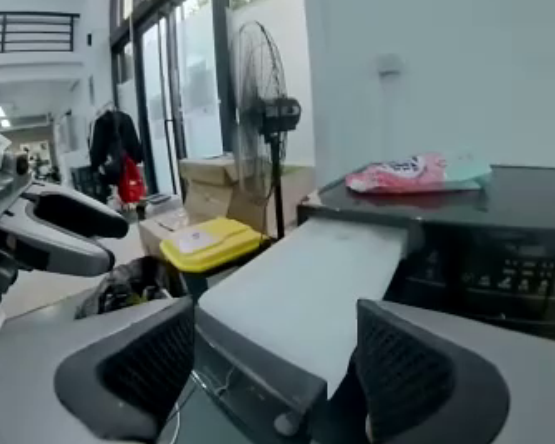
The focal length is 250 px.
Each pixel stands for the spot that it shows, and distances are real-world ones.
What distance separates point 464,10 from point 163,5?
8.918ft

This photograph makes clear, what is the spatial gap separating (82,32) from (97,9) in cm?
59.2

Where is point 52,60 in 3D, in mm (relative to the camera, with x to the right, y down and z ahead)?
(-3731, -2508, 2717)

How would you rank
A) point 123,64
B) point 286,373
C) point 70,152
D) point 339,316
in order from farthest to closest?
point 70,152
point 123,64
point 339,316
point 286,373

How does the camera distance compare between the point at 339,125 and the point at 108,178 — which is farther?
the point at 108,178

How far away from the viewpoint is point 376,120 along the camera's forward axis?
0.992 metres

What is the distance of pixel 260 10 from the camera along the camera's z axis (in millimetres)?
1412

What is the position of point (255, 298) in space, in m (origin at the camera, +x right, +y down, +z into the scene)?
(-0.026, 0.089, 0.291)

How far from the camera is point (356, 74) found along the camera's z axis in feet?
3.165

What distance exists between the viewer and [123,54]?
2742 mm

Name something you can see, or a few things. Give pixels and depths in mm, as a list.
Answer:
- pink packet (416, 175): 433 mm

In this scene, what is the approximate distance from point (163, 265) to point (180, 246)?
0.355 meters

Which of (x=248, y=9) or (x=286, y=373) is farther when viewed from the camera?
(x=248, y=9)

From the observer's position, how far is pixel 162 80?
223.4 centimetres

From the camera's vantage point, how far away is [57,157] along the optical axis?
3.705 m

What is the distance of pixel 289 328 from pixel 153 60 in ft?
10.274

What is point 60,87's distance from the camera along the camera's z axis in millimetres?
3349

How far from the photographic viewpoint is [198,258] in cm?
90.3
